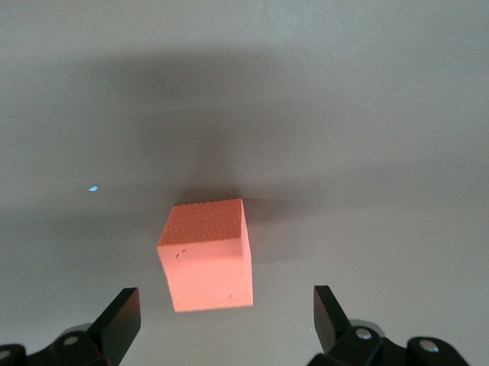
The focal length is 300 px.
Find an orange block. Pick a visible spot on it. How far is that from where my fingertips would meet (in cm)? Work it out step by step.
Where the fingertips would meet: at (226, 291), depth ≈ 16.4 cm
Orange block: at (204, 253), depth ≈ 20.8 cm
Ahead = object depth − fingertip depth = 20.8 − 16.4 = 4.4 cm
Right of the fingertips ≈ -1.9 cm
Down from the fingertips ≈ -1.1 cm
Straight-line distance = √(ahead² + right² + down²) = √(4.4² + (-1.9)² + (-1.1)²) = 4.9 cm
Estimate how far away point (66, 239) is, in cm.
27.6
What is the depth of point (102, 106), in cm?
22.3
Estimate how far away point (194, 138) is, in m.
0.235
